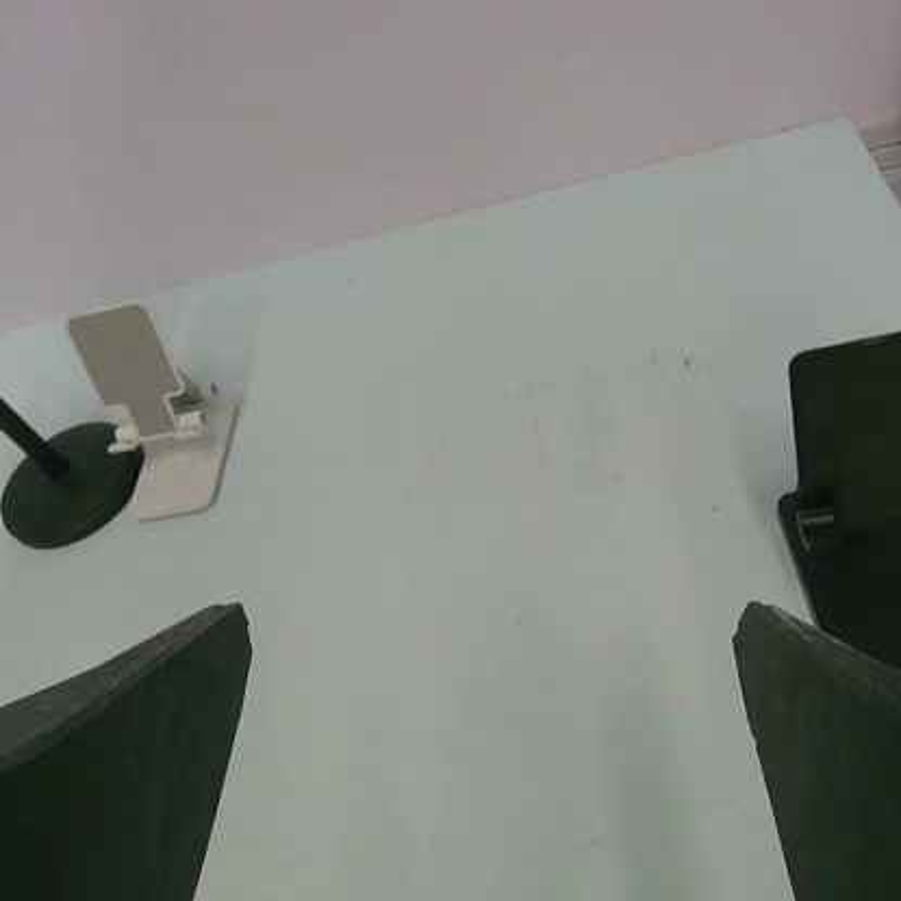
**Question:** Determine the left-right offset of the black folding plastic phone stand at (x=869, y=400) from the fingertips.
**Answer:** I'd say 166 mm right.

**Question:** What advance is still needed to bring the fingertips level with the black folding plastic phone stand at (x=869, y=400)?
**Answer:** 198 mm in the pointing direction.

